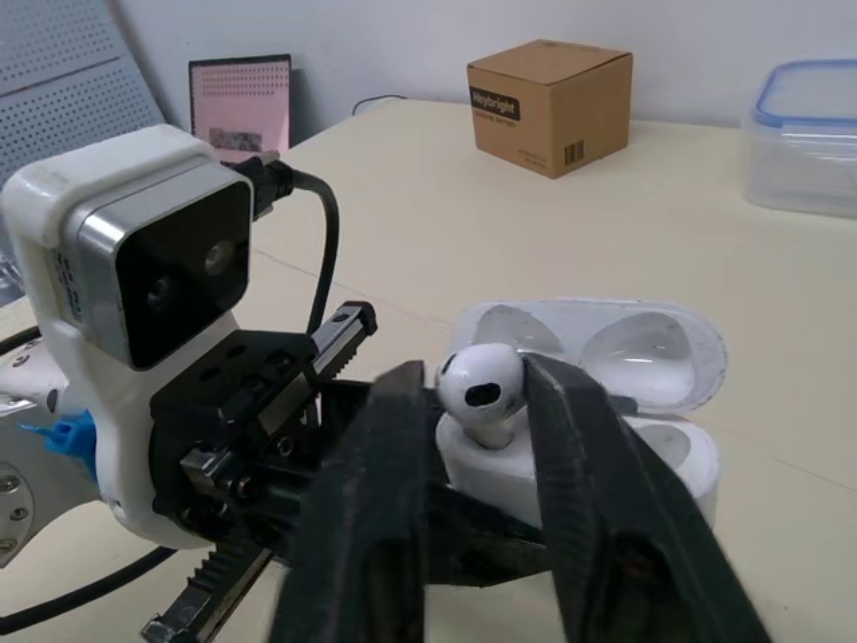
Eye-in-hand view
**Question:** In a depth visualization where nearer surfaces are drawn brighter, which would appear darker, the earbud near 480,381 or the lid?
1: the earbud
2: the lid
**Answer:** 2

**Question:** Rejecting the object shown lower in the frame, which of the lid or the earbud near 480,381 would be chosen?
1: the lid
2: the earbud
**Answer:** 1

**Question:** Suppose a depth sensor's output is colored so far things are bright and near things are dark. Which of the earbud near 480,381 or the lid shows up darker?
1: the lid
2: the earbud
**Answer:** 2

